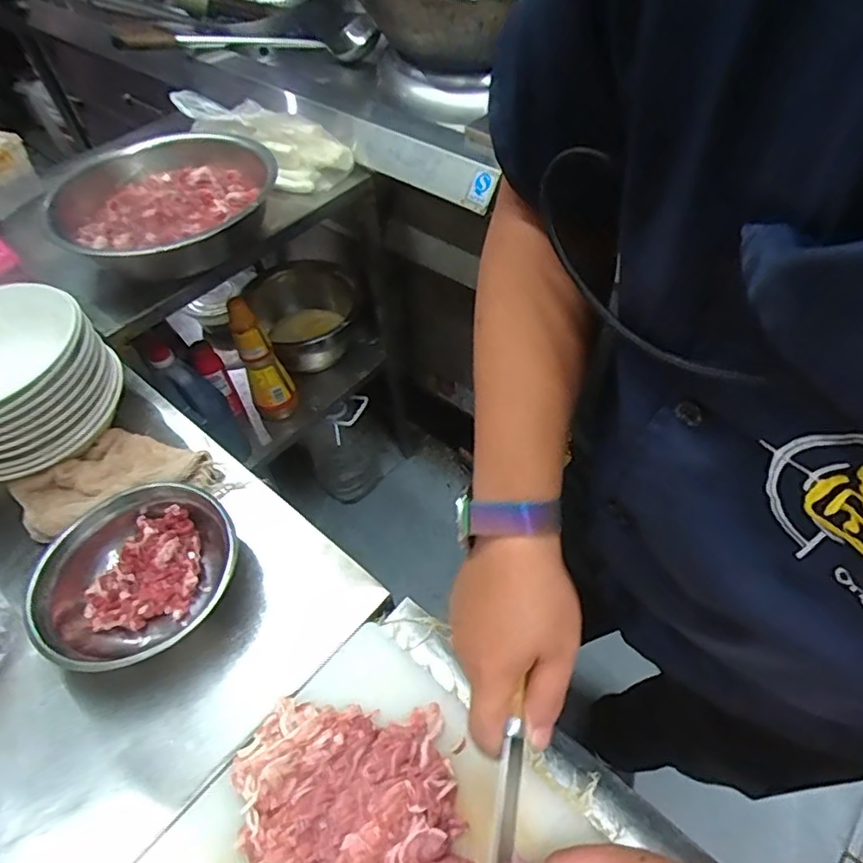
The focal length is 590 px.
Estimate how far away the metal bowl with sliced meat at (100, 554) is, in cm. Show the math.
Edge pixels: (31, 578), (232, 578)
Actual size ≈ 18.6 cm
Apparent size = 232 − 31 = 201 px
Depth = focal length × actual size / apparent size = 590 × 18.6 / 201 = 54.6 cm
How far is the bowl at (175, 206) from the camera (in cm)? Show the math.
Edge pixels: (48, 228), (277, 166)
Actual size ≈ 33.7 cm
Apparent size = √((277 − 48)² + (228 − 166)²) = 237 px
Depth = focal length × actual size / apparent size = 590 × 33.7 / 237 = 83.9 cm
